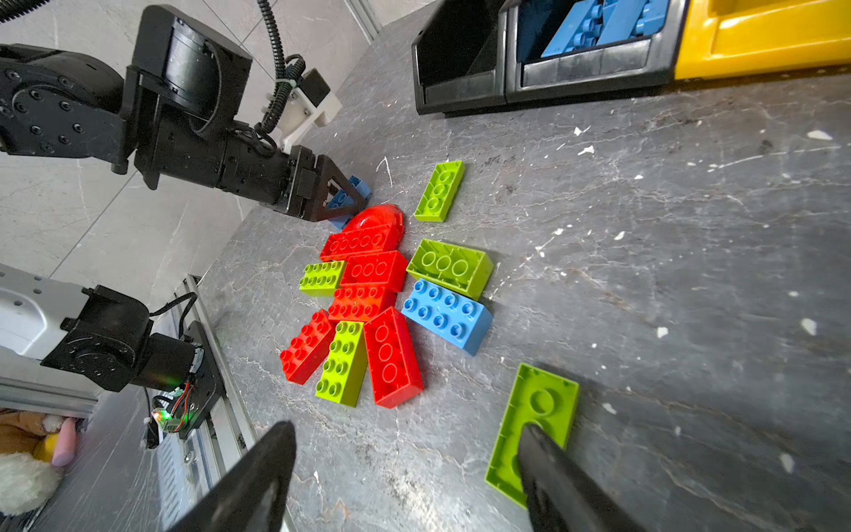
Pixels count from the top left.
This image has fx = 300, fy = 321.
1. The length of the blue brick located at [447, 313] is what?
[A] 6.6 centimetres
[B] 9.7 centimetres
A
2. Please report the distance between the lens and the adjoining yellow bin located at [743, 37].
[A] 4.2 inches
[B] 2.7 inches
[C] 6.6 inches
C
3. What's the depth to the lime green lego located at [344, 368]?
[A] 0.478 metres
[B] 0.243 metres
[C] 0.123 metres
B
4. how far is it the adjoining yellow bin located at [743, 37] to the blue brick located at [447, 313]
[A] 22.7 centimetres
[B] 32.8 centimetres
A
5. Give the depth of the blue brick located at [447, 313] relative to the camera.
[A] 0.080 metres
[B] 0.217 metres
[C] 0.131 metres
B
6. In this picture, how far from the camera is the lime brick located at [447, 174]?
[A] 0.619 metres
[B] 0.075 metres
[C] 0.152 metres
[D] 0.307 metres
D
